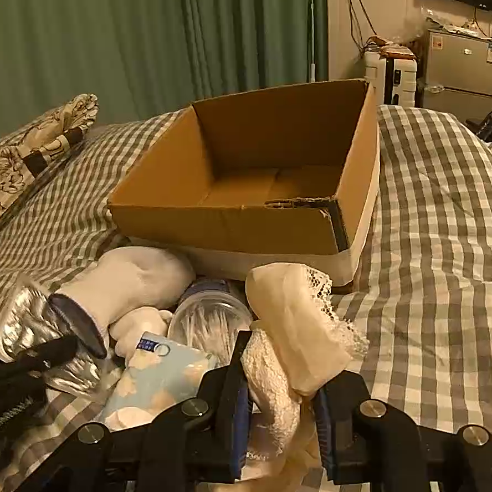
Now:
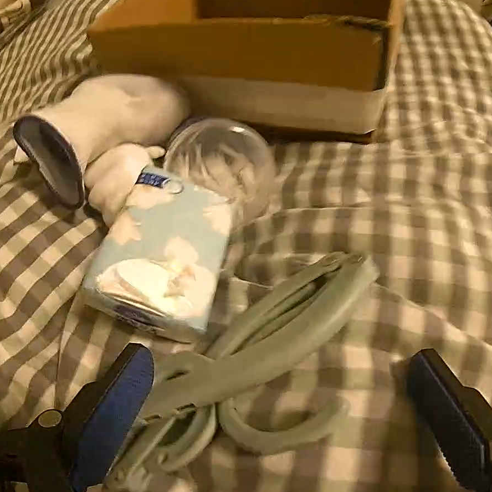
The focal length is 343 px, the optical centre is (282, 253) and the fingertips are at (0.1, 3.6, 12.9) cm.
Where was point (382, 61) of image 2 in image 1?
[336, 230]
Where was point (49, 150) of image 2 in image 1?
[79, 317]
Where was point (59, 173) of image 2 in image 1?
[88, 333]
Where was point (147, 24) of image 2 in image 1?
[150, 207]
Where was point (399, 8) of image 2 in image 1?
[364, 159]
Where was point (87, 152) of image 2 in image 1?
[107, 317]
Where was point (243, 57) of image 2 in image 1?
[226, 235]
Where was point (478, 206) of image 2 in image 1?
[438, 349]
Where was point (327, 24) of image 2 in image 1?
[282, 207]
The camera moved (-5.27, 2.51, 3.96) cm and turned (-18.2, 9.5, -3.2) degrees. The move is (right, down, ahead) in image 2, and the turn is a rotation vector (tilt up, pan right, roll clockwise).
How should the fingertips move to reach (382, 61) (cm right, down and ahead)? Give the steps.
Match in image 1: (336, 230)
Lens distortion: too large to triangulate
Depth by eye ≈ 16.3 cm
Right of the camera ≈ 5.6 cm
Down from the camera ≈ -10.7 cm
Offset = (right, down, depth) − fingertips = (5.6, -10.7, 16.3) − (0.1, 3.6, 12.9) = (5.5, -14.3, 3.4) cm
Is that point where the fingertips would close? no
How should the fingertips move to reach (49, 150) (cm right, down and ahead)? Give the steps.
Match in image 1: (79, 317)
Lens distortion: too large to triangulate
Depth by eye ≈ 13.9 cm
Right of the camera ≈ -11.9 cm
Down from the camera ≈ -5.2 cm
Offset = (right, down, depth) − fingertips = (-11.9, -5.2, 13.9) − (0.1, 3.6, 12.9) = (-12.0, -8.8, 1.0) cm
Is that point where the fingertips would close? no
